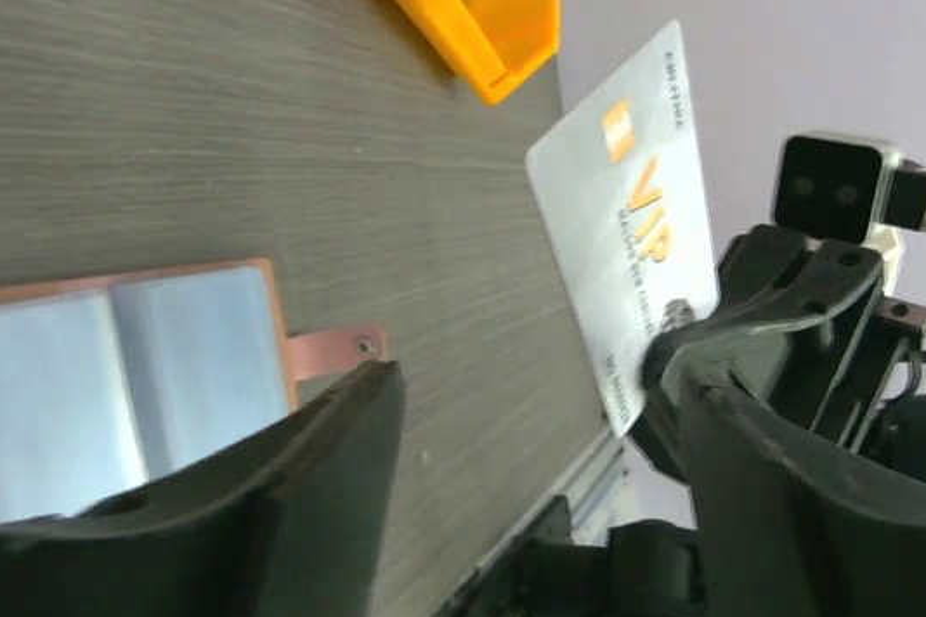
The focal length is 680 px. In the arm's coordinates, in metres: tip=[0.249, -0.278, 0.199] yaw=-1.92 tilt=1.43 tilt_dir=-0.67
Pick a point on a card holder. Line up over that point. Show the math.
Card holder: at (137, 397)
Going straight down, the gripper lands at: (36, 424)
Error right in the image ≈ 0.033 m
Error up in the image ≈ 0.014 m
Image right, in the arm's axes = (cos(yaw), sin(yaw)) = (cos(-1.92), sin(-1.92)) = (-0.342, -0.940)
Image up, in the arm's axes = (-sin(yaw), cos(yaw)) = (0.940, -0.342)
Move = error right × image right + error up × image up = 0.033 × (-0.342, -0.940) + 0.014 × (0.940, -0.342) = (0.002, -0.036) m
Target = tip + move = (0.249, -0.278) + (0.002, -0.036) = (0.251, -0.314) m
Length of the move = √(0.002² + (-0.036)²) = 0.036 m
Lined up before moving (within 0.02 m)? 0.036 ≥ 0.02, so no
